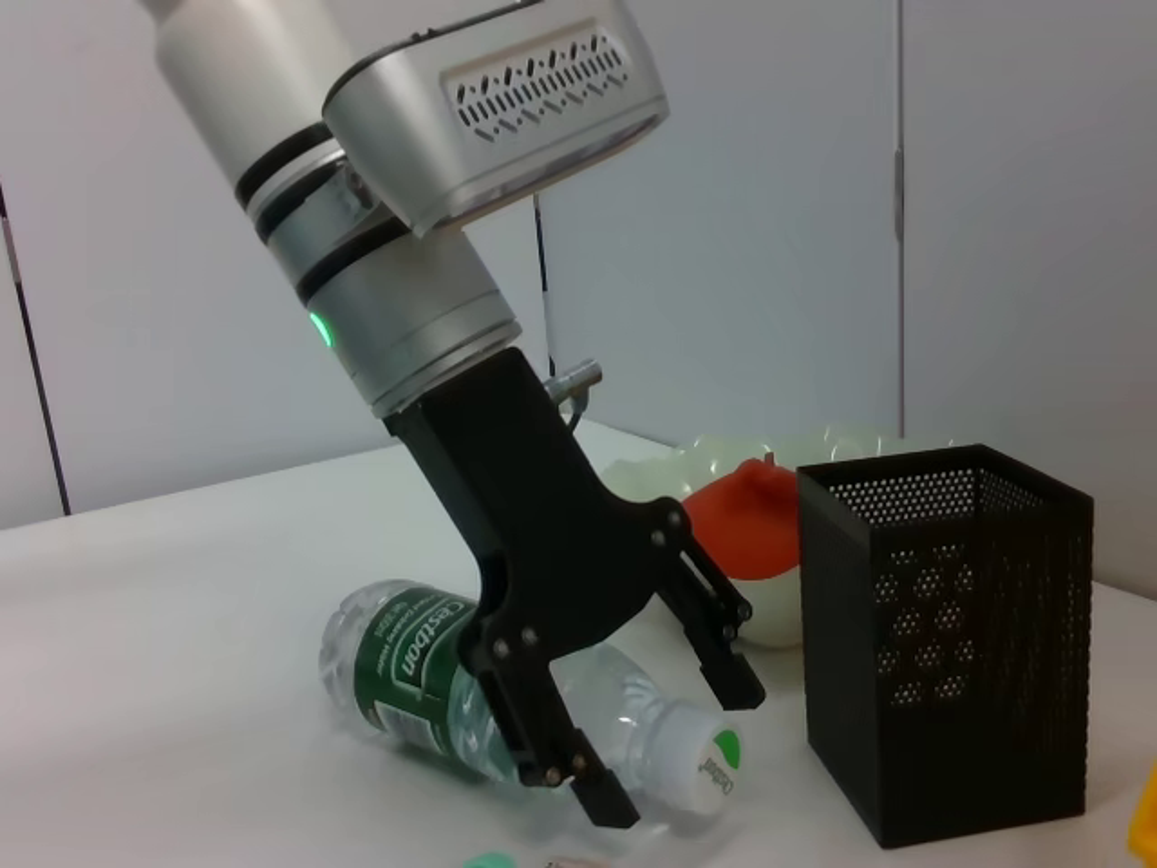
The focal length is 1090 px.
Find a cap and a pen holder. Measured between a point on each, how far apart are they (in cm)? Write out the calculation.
Cap: pixel (696, 745), depth ~ 34.1 cm
Pen holder: pixel (946, 570), depth ~ 33.4 cm
Gap in the image plane ~ 9.3 cm
Depth gap = 34.1 - 33.4 = 0.7 cm
Distance = sqrt(gap in the image plane**2 + depth gap**2) = sqrt(9.3**2 + 0.7**2) = 9.3 cm
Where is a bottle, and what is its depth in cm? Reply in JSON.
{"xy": [395, 679], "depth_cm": 40.4}
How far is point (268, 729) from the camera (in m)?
0.47
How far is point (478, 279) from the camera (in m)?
0.31
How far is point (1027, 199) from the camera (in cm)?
54.1
